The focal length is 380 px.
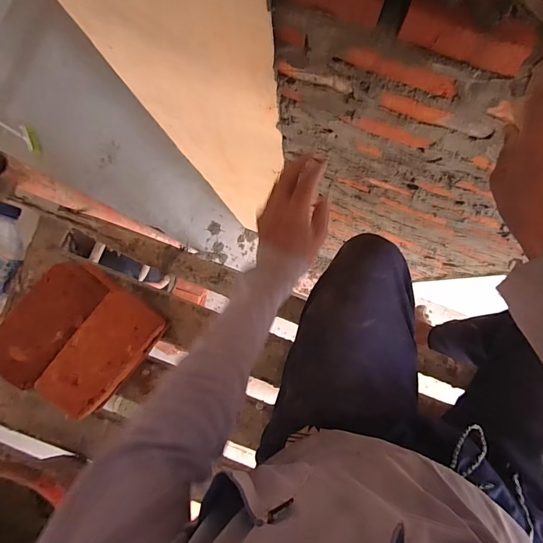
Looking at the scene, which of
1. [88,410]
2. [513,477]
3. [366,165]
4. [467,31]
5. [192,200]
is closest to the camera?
[467,31]

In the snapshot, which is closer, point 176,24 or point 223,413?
point 223,413

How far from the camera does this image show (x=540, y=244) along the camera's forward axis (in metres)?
0.27

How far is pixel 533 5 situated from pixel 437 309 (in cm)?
199.4

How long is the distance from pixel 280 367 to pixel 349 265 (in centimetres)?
19.0

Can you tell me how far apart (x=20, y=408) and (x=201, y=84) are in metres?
0.56

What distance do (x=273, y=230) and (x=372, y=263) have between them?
163 millimetres

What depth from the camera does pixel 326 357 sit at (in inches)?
19.14

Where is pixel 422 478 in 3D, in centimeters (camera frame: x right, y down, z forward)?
(13.8, 18.7, 33.2)

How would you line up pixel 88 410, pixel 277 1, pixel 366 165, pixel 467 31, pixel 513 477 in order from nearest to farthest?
pixel 467 31 < pixel 277 1 < pixel 513 477 < pixel 88 410 < pixel 366 165

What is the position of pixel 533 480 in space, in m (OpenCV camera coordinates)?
(0.306, 0.243, 0.416)

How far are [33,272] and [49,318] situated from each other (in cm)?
13.1

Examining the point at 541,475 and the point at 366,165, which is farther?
the point at 366,165

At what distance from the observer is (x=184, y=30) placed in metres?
0.46

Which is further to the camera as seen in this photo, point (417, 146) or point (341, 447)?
point (417, 146)

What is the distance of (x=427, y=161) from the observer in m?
0.57

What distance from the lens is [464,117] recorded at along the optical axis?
451mm

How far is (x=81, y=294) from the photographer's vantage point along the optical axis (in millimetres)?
512

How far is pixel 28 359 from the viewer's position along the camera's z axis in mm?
505

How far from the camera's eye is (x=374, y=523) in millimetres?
253

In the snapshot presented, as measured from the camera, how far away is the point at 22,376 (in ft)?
1.66

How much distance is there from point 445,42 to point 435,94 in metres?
0.08

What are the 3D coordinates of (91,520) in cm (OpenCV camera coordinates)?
(-12.5, 17.5, 27.8)
